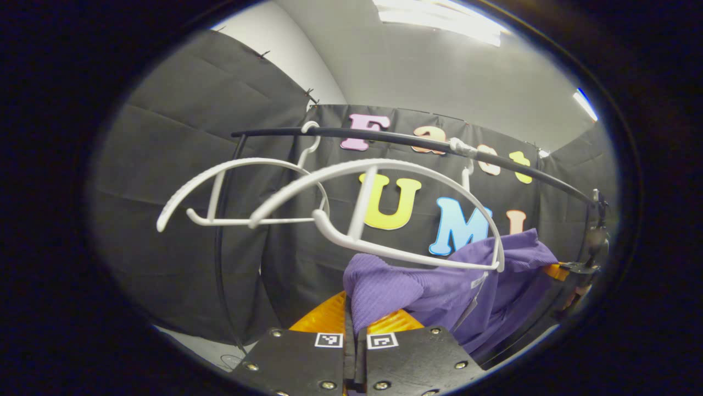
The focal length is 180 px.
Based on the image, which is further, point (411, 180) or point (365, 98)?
point (365, 98)

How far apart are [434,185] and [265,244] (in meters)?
1.08

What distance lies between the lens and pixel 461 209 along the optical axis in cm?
81.3

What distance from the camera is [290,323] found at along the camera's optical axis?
2.755ft

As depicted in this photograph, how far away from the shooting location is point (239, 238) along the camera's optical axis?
2.679 ft

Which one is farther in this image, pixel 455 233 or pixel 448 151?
pixel 455 233

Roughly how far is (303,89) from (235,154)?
4.163 feet

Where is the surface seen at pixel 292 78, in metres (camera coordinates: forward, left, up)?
(1.128, 0.513, 1.231)

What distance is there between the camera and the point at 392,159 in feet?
3.31

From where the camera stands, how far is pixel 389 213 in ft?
3.03

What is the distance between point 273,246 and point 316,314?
0.99 m

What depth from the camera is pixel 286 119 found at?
1061mm

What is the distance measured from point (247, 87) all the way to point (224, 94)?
7.26 inches

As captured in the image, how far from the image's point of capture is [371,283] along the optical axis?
107mm

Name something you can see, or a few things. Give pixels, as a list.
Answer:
- purple garment (439, 286)
- hanger (384, 220)

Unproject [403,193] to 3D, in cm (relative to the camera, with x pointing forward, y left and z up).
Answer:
(93.2, -29.2, 4.6)

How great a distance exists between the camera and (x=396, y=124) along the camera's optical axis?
42.17 inches

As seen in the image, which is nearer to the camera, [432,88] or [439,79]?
[439,79]
